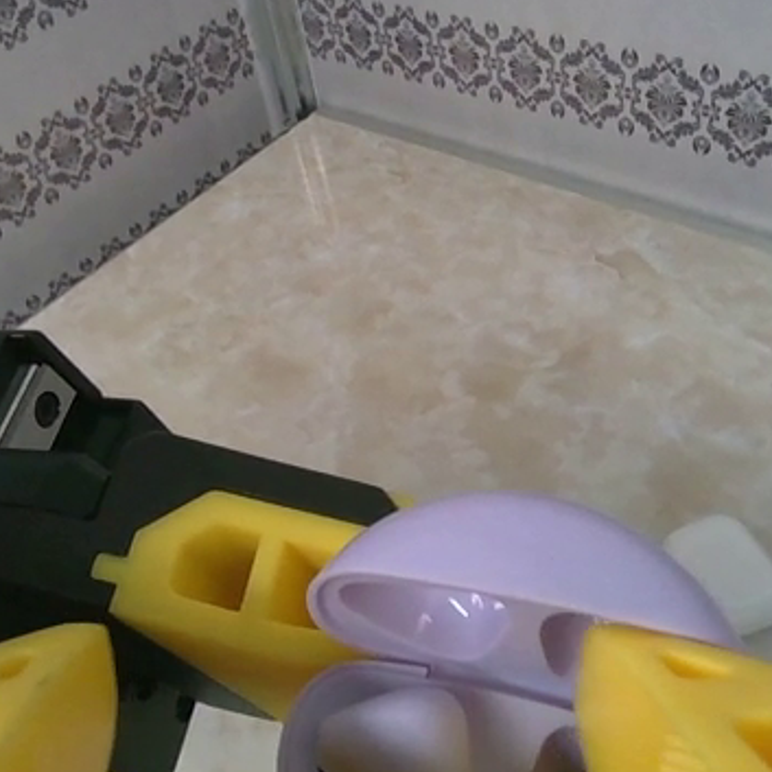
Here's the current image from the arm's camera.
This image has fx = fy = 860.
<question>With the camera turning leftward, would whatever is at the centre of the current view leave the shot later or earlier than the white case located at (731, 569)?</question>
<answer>Later</answer>
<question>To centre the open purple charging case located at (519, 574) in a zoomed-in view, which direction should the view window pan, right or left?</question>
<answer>Right</answer>
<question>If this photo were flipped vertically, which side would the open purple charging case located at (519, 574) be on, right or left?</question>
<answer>Right</answer>
